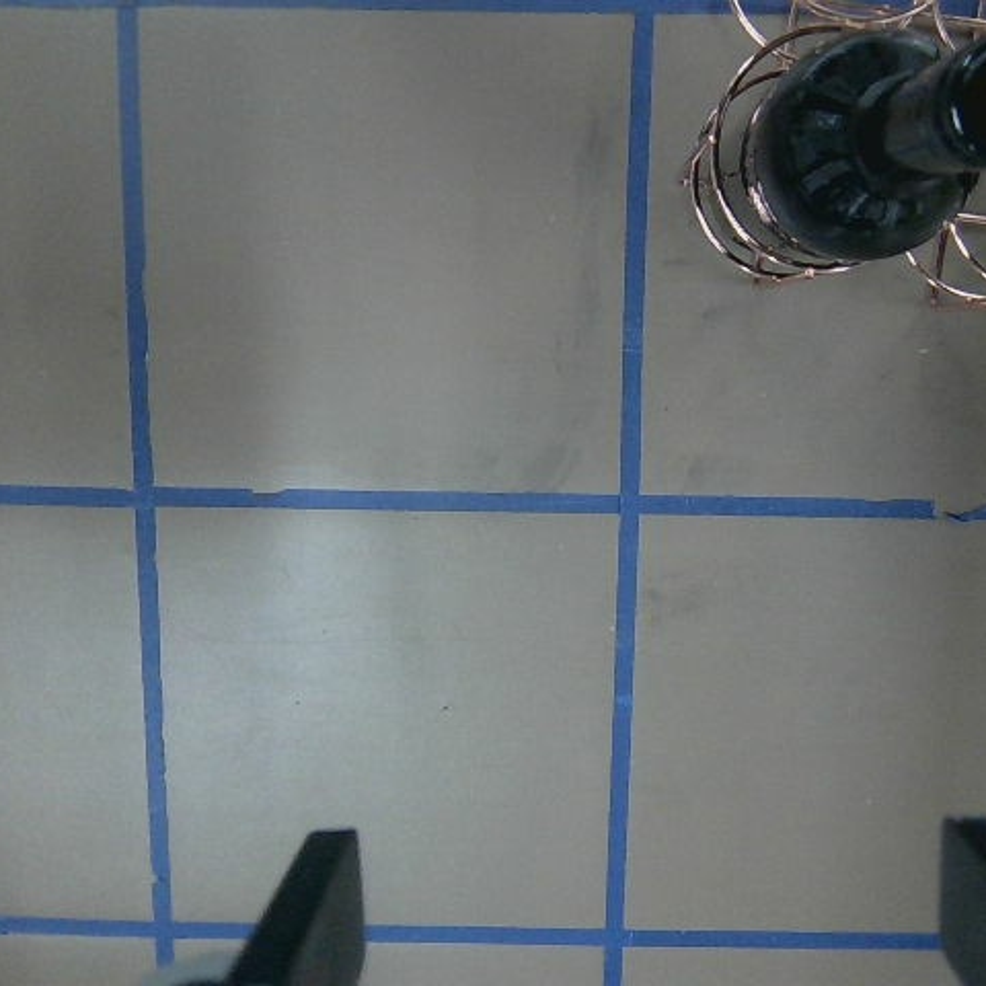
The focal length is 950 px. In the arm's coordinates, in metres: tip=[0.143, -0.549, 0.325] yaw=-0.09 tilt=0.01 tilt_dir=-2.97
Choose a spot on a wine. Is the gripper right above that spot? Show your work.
Wine: pixel (871, 138)
Spot straight below the gripper: (604, 547)
Gap right in the picture ≈ 0.072 m
Gap up in the picture ≈ 0.145 m
Picture right, in the arm's axes = (cos(yaw), sin(yaw)) = (cos(-0.09), sin(-0.09)) = (0.996, -0.090)
Picture up, in the arm's axes = (-sin(yaw), cos(yaw)) = (0.090, 0.996)
Move = gap right × picture right + gap up × picture up = 0.072 × (0.996, -0.090) + 0.145 × (0.090, 0.996) = (0.085, 0.138) m
Goal = tip + move = (0.143, -0.549) + (0.085, 0.138) = (0.228, -0.411) m
Distance to move = √(0.085² + 0.138²) = 0.162 m
Lined up (within 0.02 m)? 0.162 ≥ 0.02, so no
